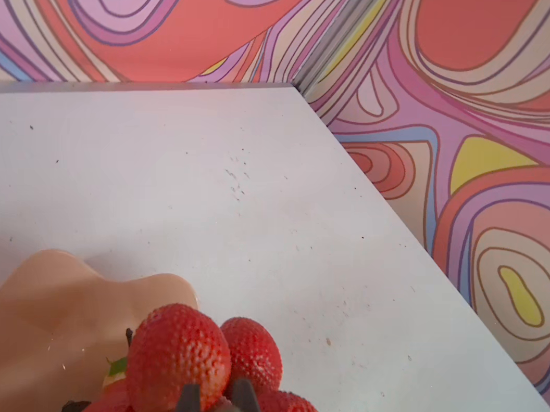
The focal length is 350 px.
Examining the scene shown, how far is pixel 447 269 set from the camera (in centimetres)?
70.9

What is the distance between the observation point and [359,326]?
45.3cm

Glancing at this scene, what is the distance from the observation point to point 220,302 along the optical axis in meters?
0.351

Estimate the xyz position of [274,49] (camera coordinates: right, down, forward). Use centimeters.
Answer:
(-0.7, -27.1, 66.2)

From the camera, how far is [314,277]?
0.455m

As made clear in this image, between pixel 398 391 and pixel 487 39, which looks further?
pixel 487 39

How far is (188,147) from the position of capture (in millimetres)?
454

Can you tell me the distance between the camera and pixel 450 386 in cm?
49.0

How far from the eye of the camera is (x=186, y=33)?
49.3 centimetres

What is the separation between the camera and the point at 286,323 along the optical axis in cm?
38.9

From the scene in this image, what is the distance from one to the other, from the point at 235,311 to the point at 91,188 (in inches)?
7.51

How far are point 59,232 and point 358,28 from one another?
645 mm

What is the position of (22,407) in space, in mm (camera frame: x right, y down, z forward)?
(-165, 124, 199)

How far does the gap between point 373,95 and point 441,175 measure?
182 mm

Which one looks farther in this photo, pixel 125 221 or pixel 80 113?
pixel 80 113

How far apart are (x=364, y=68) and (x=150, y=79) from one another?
0.419m

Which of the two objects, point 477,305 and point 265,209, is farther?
point 477,305

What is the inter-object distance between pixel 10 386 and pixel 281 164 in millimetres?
434

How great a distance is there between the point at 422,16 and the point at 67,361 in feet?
2.287

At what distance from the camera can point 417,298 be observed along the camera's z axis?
22.03 inches

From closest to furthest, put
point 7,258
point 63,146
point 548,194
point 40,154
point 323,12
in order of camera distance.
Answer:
point 7,258, point 40,154, point 63,146, point 548,194, point 323,12

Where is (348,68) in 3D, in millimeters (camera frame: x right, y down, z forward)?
(137, -255, 742)

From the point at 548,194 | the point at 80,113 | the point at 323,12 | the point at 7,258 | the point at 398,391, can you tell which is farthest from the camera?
the point at 323,12
